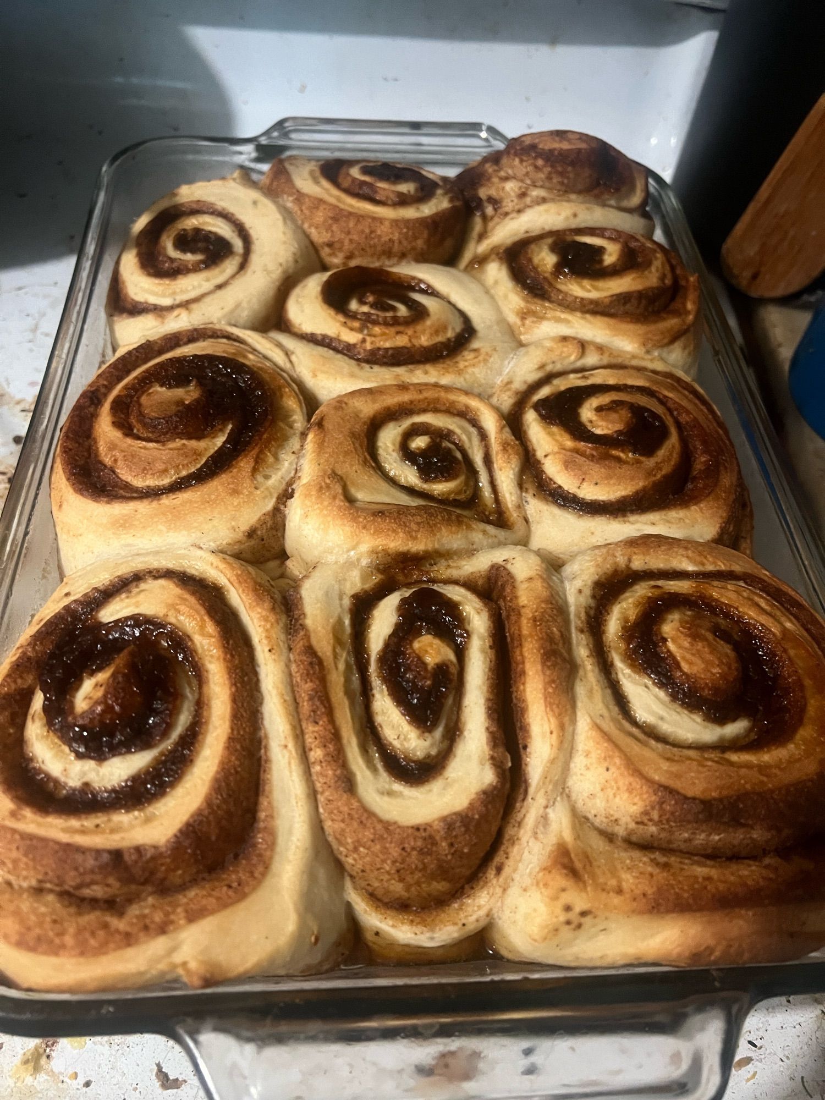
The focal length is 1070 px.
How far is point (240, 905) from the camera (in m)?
0.24
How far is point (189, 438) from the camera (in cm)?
29.4
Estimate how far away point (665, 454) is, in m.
0.31
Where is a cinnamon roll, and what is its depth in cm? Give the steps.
Position in the image: (432, 735)
Opposite edges: (422, 956), (442, 560)
Span in the image = √((442 - 422)² + (956 - 560)²) = 397 px
Real span ≈ 9.5 cm
Distance from the camera = focal length × real span / span in the image = 1070 × 9.5 / 397 = 25.6 cm
